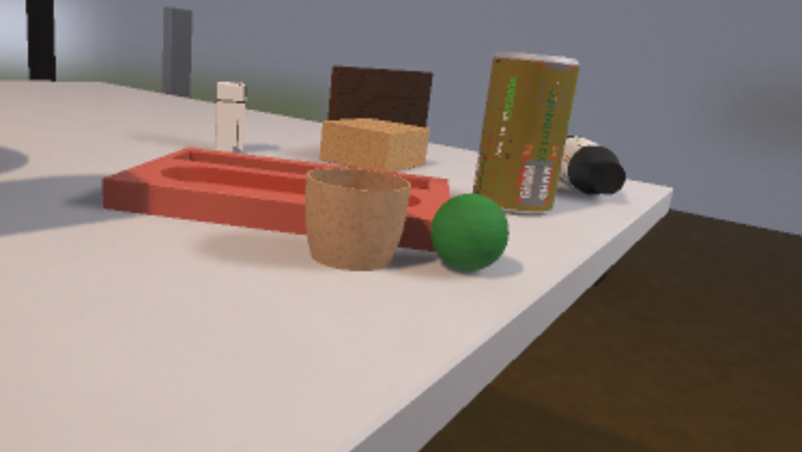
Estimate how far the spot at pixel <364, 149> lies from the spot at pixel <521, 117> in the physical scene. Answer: Roughly 18.4cm.
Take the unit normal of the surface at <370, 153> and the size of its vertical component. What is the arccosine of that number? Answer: Roughly 90 degrees.
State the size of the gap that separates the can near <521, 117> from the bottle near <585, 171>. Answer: Roughly 6.5cm.
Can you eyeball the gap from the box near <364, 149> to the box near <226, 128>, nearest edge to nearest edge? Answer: Roughly 7.7cm.
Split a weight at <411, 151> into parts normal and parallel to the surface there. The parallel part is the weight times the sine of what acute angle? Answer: Roughly 90 degrees.
